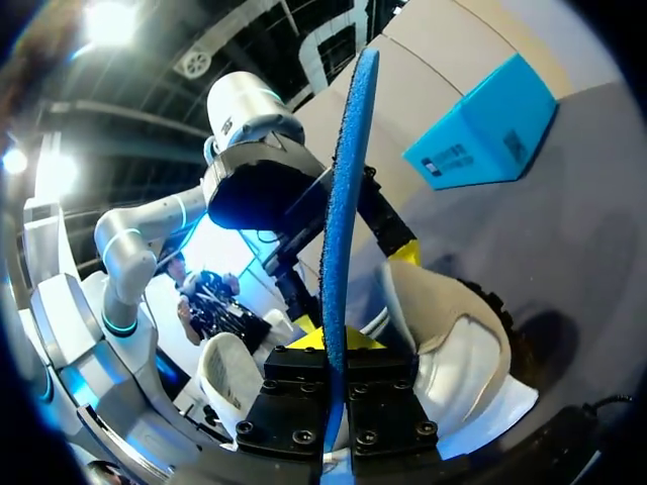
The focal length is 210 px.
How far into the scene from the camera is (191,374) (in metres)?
1.777

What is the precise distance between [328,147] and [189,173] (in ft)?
15.300

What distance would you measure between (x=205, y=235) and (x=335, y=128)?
1.522 m

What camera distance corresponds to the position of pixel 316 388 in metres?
0.067

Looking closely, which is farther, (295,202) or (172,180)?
(172,180)

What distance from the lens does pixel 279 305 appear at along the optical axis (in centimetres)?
180.9

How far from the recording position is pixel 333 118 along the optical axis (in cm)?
167.2

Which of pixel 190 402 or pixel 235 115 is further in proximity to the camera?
pixel 190 402

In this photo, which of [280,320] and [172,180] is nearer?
[280,320]

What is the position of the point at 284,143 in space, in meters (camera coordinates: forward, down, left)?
(0.157, -0.087, 0.044)

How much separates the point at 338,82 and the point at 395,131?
75.6 centimetres

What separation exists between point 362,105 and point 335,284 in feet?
0.219

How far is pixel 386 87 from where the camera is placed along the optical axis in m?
1.474

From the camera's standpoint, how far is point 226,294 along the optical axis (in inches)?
50.57

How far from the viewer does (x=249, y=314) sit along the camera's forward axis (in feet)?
4.255

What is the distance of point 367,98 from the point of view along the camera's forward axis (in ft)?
0.208

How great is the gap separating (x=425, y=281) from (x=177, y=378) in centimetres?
285.4

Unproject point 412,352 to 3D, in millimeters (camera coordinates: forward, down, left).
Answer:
(78, 44, -32)

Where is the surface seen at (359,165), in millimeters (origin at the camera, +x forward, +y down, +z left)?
(69, -29, -8)

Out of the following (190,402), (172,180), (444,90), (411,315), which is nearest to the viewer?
(411,315)

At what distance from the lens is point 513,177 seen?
0.231 metres

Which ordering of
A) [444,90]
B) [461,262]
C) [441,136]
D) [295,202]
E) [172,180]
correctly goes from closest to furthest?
[295,202]
[461,262]
[441,136]
[444,90]
[172,180]

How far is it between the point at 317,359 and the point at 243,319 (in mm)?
1384
